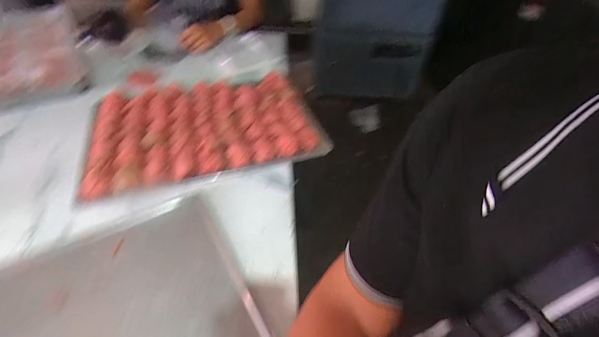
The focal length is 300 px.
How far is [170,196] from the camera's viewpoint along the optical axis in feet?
1.631

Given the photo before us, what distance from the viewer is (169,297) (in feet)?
1.290

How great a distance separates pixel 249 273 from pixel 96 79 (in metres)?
0.614

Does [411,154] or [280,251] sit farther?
[411,154]

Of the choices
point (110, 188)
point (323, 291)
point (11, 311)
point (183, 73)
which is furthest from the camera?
point (183, 73)

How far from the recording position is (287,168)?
571mm

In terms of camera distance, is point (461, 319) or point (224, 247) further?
point (224, 247)

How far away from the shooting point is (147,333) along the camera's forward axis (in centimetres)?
36.2

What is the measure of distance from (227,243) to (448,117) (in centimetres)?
44.3

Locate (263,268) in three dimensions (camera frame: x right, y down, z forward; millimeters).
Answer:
(-50, 137, 415)

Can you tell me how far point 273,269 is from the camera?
416 mm

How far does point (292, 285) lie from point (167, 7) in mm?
891

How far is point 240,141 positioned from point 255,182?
0.288 ft

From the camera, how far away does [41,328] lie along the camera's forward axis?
0.353 metres

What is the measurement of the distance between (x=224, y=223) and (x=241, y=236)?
0.038 m

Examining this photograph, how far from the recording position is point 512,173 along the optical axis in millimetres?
169

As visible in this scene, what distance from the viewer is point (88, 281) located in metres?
0.399

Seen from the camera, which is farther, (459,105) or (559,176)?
(459,105)

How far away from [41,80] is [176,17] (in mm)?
369

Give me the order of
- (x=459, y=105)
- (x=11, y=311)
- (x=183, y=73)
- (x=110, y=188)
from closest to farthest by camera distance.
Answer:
(x=11, y=311)
(x=110, y=188)
(x=459, y=105)
(x=183, y=73)

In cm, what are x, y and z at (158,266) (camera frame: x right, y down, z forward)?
(-19.7, 13.7, 42.4)

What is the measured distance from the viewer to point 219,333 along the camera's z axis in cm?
36.5

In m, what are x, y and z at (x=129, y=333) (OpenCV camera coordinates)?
(-0.202, 0.196, 0.361)
